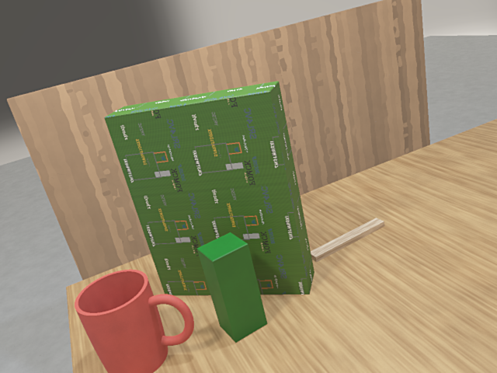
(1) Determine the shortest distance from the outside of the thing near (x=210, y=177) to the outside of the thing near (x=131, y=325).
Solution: Roughly 7.1 cm.
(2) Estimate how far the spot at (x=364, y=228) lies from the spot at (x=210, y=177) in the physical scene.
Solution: Roughly 25.0 cm.
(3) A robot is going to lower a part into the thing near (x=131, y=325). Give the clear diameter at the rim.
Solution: Roughly 6.9 cm.
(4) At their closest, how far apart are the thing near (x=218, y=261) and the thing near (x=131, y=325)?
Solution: Roughly 3.2 cm.
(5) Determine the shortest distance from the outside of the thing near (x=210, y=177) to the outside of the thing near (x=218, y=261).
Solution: Roughly 2.6 cm.
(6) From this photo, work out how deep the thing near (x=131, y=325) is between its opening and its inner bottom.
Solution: Roughly 8.3 cm.
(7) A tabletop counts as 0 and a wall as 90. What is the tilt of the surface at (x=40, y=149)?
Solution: Roughly 90°.
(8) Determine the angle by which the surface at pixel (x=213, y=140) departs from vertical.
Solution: Roughly 0°.
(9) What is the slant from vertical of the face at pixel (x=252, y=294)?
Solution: Roughly 0°.
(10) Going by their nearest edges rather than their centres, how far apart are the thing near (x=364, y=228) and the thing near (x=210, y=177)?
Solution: Roughly 2.3 cm.
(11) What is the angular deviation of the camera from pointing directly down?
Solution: Roughly 68°.
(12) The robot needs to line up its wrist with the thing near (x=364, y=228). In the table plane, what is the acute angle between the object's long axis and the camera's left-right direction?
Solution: Roughly 29°.
